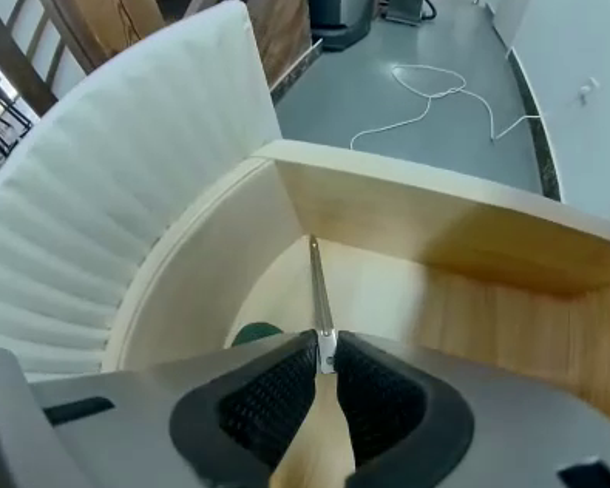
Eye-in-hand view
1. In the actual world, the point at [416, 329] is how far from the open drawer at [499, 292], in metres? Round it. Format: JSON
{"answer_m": 0.09}
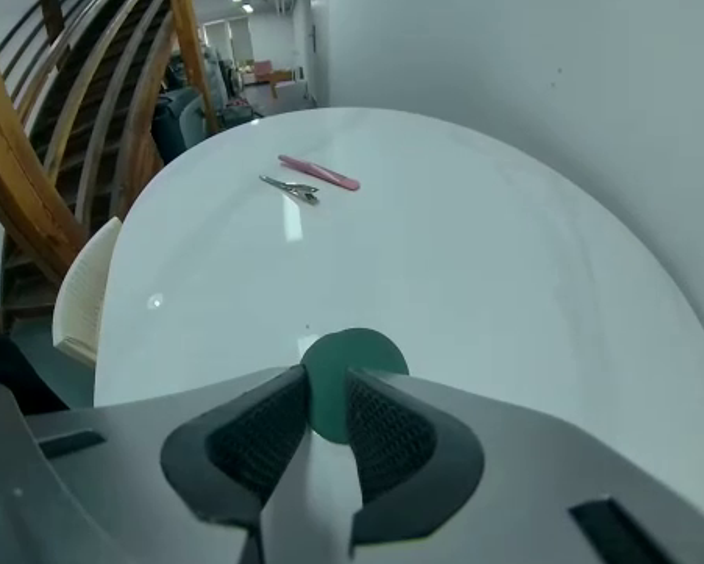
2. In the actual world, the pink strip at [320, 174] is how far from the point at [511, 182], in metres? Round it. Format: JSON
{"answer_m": 0.23}
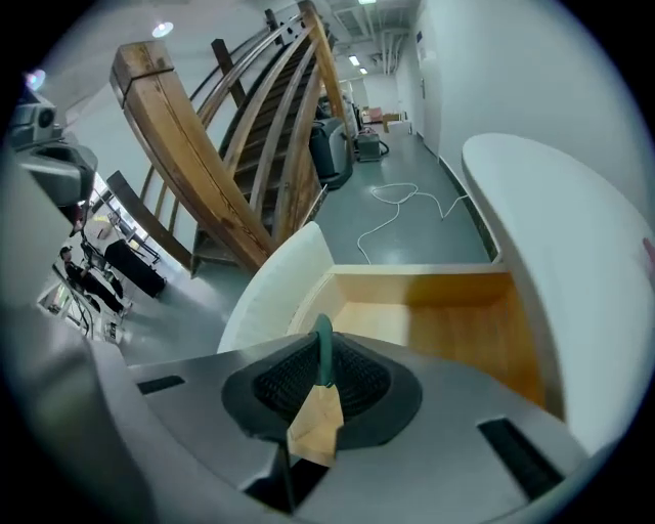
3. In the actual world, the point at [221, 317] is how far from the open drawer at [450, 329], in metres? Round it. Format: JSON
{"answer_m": 1.30}
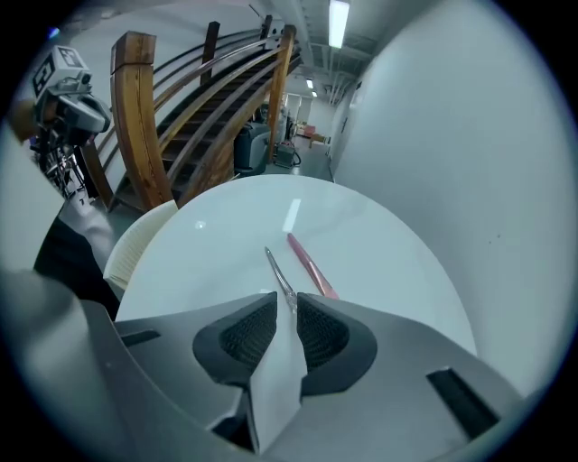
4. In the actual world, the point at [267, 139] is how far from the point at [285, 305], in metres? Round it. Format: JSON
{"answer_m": 2.11}
